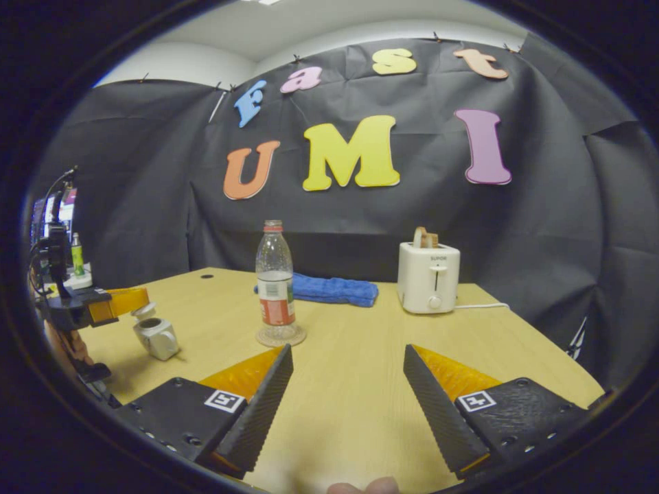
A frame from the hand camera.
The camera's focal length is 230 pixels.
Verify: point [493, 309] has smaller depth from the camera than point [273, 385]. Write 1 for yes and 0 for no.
0
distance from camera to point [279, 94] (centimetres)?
88.6
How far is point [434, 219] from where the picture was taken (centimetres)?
59.7
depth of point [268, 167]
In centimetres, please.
86.0
